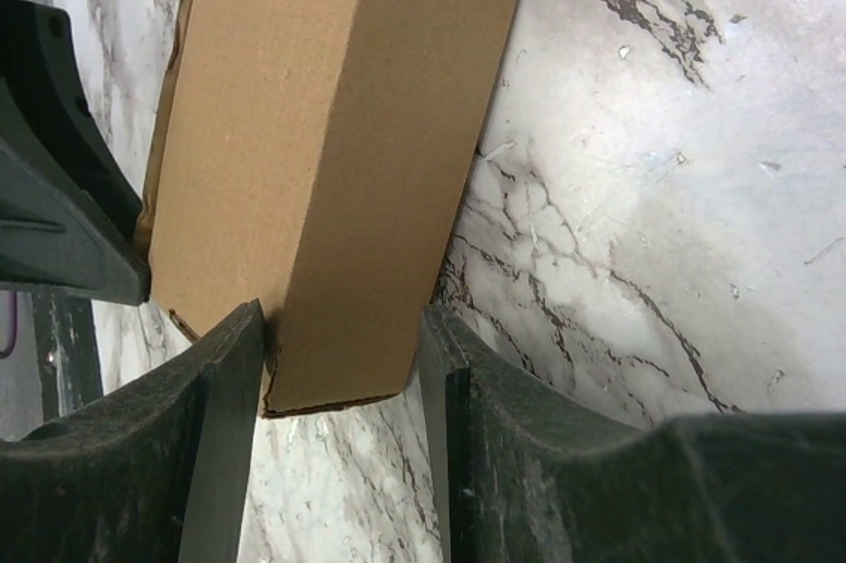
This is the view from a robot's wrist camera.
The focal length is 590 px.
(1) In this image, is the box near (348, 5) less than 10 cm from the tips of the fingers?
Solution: Yes
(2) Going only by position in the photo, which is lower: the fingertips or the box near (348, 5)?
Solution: The fingertips
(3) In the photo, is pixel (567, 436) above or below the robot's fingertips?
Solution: Below
